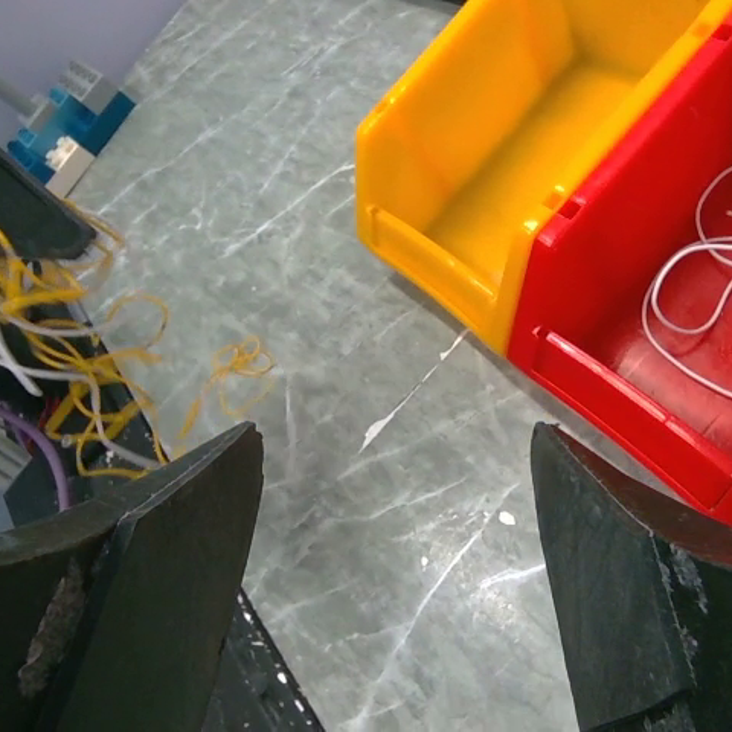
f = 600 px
the yellow plastic bin seen at (525, 90) offset from gripper (L/R): right 2.6in
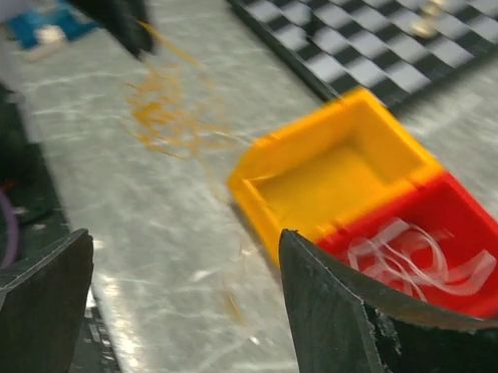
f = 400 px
the yellow plastic bin seen at (313, 176) offset from gripper (L/R): right 5.5in
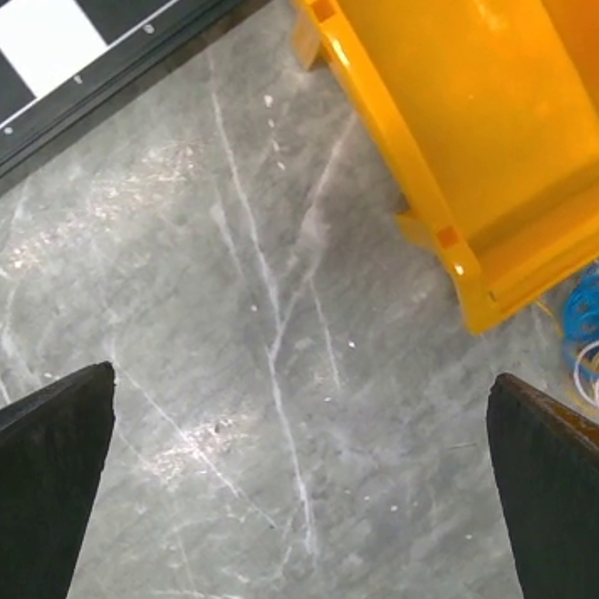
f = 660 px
the chessboard seen at (34, 7) offset from gripper (L/R): left 4.5in
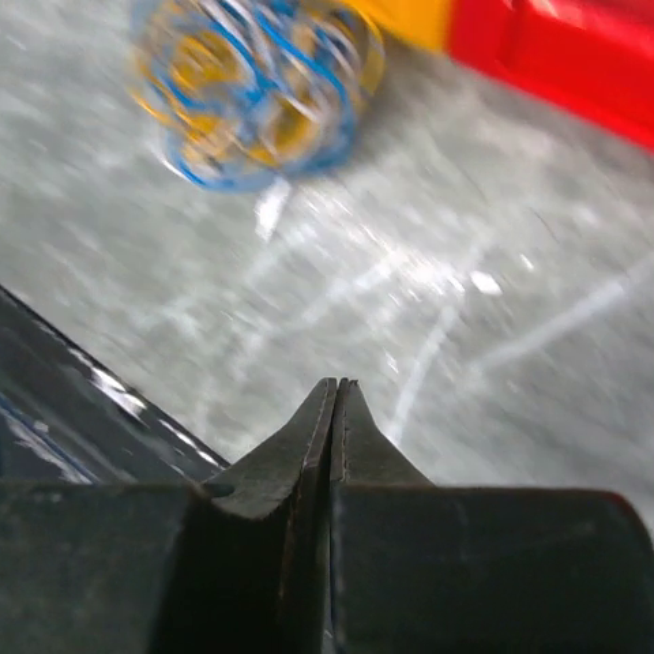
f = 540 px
the yellow bin seen at (406, 26) offset from gripper (L/R): right 0.7in
